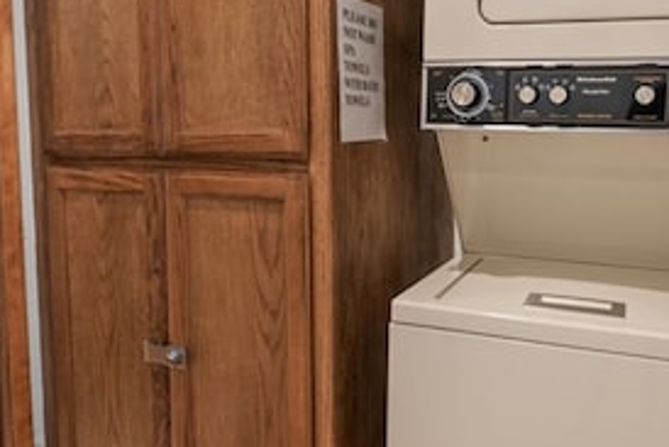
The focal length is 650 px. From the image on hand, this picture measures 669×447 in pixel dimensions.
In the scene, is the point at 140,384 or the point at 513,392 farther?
the point at 140,384

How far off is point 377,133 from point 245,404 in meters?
0.70

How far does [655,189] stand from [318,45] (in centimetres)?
77

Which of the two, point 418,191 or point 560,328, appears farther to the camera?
point 418,191

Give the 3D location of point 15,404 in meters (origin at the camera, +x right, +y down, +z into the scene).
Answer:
(-0.83, 0.47, 1.81)

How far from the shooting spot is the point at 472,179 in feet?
4.95

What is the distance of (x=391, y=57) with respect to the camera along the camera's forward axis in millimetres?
1628

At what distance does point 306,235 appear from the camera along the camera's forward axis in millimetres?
1412

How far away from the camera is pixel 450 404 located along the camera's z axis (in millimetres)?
1289

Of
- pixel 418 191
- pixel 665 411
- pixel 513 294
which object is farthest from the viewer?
pixel 418 191

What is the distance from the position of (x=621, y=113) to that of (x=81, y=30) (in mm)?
1270

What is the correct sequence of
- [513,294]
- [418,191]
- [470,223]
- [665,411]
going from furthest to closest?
[418,191]
[470,223]
[513,294]
[665,411]

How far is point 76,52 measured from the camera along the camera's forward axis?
163 centimetres

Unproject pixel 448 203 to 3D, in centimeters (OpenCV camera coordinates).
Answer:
(37, -7, 210)

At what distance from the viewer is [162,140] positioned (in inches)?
60.7

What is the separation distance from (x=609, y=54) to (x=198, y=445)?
1258 millimetres

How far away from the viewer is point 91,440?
1.77 meters

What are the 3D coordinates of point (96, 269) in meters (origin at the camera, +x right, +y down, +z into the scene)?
(-0.59, 0.11, 1.69)

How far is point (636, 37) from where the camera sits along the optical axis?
1.18 m

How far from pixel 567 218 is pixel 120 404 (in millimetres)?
1185

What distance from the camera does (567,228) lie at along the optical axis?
149 centimetres

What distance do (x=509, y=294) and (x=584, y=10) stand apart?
585 millimetres

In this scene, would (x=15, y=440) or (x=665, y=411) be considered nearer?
(x=665, y=411)
